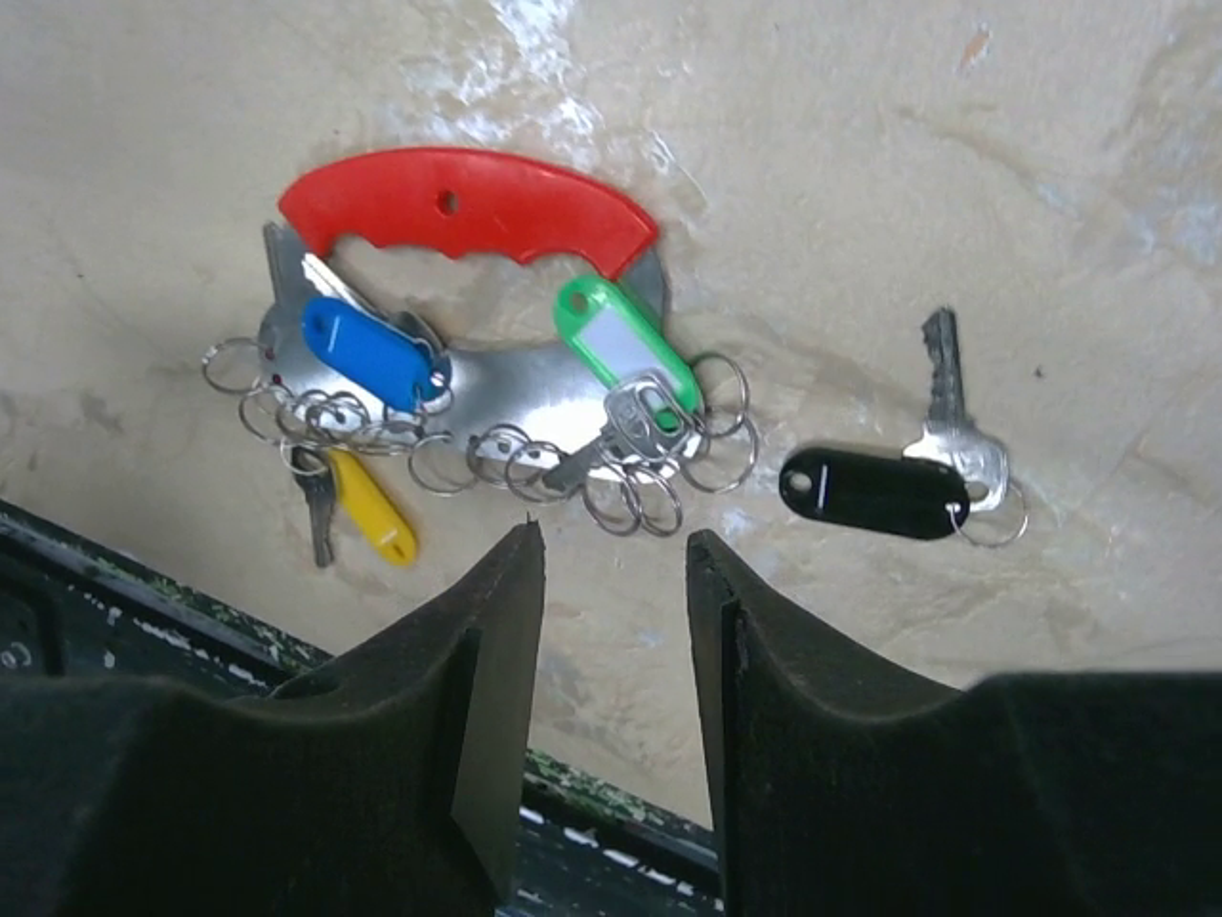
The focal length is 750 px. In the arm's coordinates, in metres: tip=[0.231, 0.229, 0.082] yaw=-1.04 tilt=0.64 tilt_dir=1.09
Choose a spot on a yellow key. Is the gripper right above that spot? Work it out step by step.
Yellow key: pixel (384, 526)
Spot straight below the gripper: (713, 441)
Offset right in the picture ≈ -0.114 m
Offset up in the picture ≈ -0.043 m
Picture right, in the arm's axes = (cos(yaw), sin(yaw)) = (cos(-1.04), sin(-1.04)) = (0.506, -0.862)
Picture up, in the arm's axes = (-sin(yaw), cos(yaw)) = (0.862, 0.506)
Move = offset right × picture right + offset up × picture up = -0.114 × (0.506, -0.862) + (-0.043) × (0.862, 0.506) = (-0.095, 0.077) m
Target = tip + move = (0.231, 0.229) + (-0.095, 0.077) = (0.136, 0.306) m
Distance to move = √((-0.095)² + 0.077²) = 0.122 m
Lined up (within 0.02 m)? 0.122 ≥ 0.02, so no
